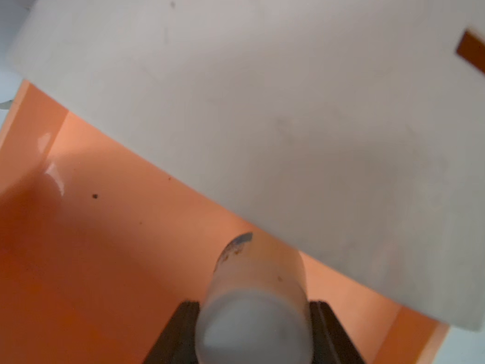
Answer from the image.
Compared with the jaws, is the pulled-out peach drawer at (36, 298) on the left or the right? Answer in a sentence.
Answer:
Pretty sure it's left.
Determine if the end effector, advanced 9 centimetres along its pointing direction, would still be short of the pulled-out peach drawer.
Answer:
no
fingertips—the white paint can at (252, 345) distance (centimeters)? Tell me briefly.
Answer:
1.6 centimetres away.
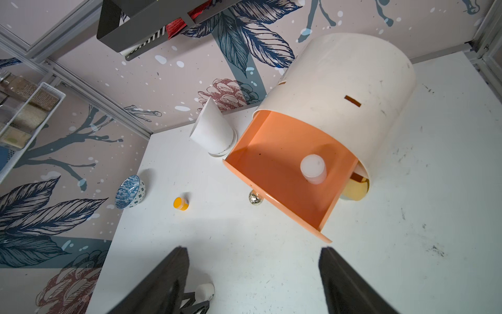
Compared with the jaws, is the drawer chest at (353, 81) on the left or the right? Answer in a sentence.
Answer:
Pretty sure it's right.
Determine if the end effector, advanced 9 centimetres along its pointing direction, would still be short of the drawer chest at (353, 81).
Answer:
yes
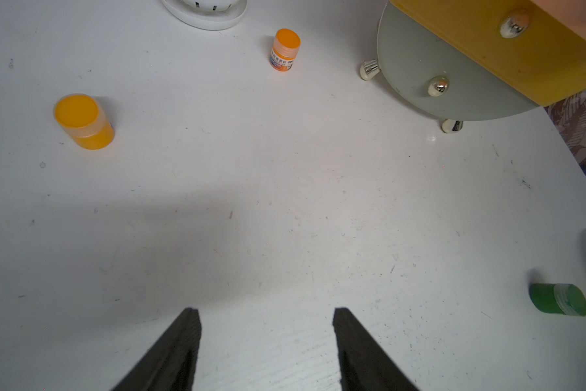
Compared with the jaws, is the orange cans at (82, 121) on the left or the right? Answer in a sentence.
Answer:
Pretty sure it's left.
Determine if the end effector, advanced 9.6 centimetres along its pointing direction, would still be short of the orange cans at (82, 121).
Answer:
yes
